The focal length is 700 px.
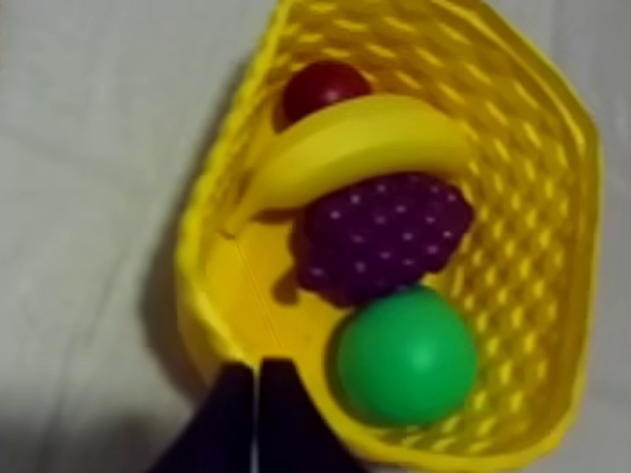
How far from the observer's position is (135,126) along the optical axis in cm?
33.8

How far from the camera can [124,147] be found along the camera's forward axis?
0.33 m

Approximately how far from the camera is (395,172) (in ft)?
1.10

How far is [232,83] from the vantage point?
1.207 feet

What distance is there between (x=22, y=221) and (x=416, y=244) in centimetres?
18.4

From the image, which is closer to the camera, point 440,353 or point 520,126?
point 440,353

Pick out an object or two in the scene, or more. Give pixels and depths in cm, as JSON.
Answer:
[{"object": "yellow basket", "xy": [560, 248], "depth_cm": 32.4}, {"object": "round green fruit", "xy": [406, 357], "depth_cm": 30.3}, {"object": "small red fruit", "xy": [321, 88], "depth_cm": 34.3}, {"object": "banana", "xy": [352, 151], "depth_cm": 31.6}]

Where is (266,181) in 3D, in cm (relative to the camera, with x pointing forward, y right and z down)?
(31.7, -2.2, -2.5)

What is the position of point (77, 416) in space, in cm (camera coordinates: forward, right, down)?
(28.3, -10.3, 7.9)

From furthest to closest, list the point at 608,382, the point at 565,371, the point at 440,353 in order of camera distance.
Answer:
1. the point at 608,382
2. the point at 440,353
3. the point at 565,371

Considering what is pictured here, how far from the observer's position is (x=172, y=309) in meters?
0.32

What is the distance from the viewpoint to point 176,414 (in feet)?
0.99

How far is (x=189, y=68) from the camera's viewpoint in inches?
14.19

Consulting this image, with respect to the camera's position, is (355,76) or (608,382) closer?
(355,76)

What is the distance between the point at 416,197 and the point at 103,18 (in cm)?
19.1

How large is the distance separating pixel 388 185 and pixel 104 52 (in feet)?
0.53

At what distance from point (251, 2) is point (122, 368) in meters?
0.22

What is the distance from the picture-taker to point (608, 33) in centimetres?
52.4
